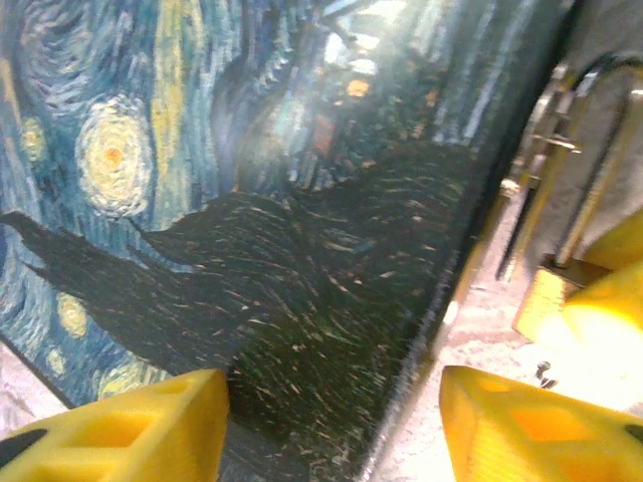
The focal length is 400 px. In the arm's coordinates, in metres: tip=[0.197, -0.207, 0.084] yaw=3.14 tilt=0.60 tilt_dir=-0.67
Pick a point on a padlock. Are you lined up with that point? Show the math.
Padlock: pixel (561, 276)
Where the gripper would land, going straight down: (331, 389)
Offset right in the picture ≈ 0.047 m
Offset up in the picture ≈ 0.024 m
Picture right, in the arm's axes = (cos(yaw), sin(yaw)) = (cos(3.14), sin(3.14)) = (-1.000, 0.002)
Picture up, in the arm's axes = (-sin(yaw), cos(yaw)) = (-0.002, -1.000)
Move = offset right × picture right + offset up × picture up = 0.047 × (-1.000, 0.002) + 0.024 × (-0.002, -1.000) = (-0.047, -0.024) m
Goal = tip + move = (0.197, -0.207) + (-0.047, -0.024) = (0.150, -0.231) m
Distance to move = √((-0.047)² + (-0.024)²) = 0.053 m
Lined up (within 0.02 m)? 0.053 ≥ 0.02, so no
